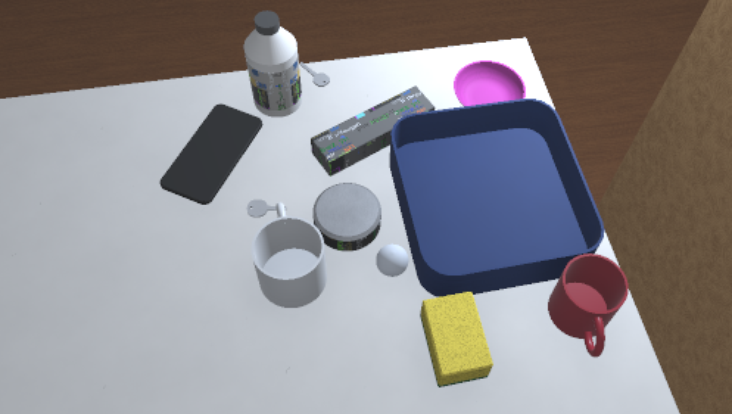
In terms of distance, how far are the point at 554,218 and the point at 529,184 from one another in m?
0.060

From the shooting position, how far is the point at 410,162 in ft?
3.197

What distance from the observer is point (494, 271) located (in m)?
0.829

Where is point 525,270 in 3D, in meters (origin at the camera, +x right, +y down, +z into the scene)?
(0.190, 0.076, 0.843)

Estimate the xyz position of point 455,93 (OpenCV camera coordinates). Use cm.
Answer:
(12.8, -16.1, 101.2)

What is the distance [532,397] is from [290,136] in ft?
1.544

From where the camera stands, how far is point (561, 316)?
0.827 m

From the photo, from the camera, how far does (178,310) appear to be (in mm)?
863

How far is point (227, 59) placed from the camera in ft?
7.513

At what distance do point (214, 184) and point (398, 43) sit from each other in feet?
4.960

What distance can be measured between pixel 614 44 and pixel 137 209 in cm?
189.0

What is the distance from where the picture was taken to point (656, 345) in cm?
147.6

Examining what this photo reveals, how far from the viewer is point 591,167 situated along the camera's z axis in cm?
209.0

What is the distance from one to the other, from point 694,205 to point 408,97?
611 mm

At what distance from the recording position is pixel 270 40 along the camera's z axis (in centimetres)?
91.5

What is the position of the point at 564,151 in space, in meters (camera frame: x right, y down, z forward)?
(0.263, -0.074, 0.934)

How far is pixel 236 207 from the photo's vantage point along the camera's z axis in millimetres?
939

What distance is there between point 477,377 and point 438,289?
0.373 ft
